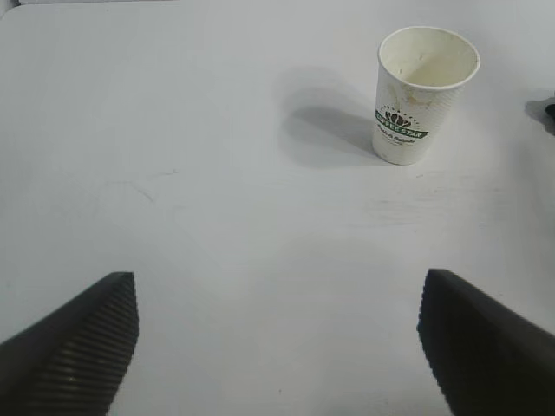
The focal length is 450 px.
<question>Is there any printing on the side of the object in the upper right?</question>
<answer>Yes, there is.</answer>
<question>depth from camera for the cup at pixel column 420, row 96
Report lengths in centimetres. Use a full sentence.</question>
<answer>The cup at pixel column 420, row 96 lies at roughly 37.6 cm from the camera.</answer>
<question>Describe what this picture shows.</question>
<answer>A white paper cup with a dark green printed logo stands on a mostly empty pale table, with two dark gripper fingers blurred at the bottom corners and part of a small black object at the right edge.</answer>
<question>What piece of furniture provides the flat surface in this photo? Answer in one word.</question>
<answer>Table</answer>
<question>How far away from the viewer does the table at pixel column 217, row 200 sit (centimetres)? Use a full sentence.</question>
<answer>The z-distance from the camera to the table at pixel column 217, row 200 is 44.1 cm.</answer>
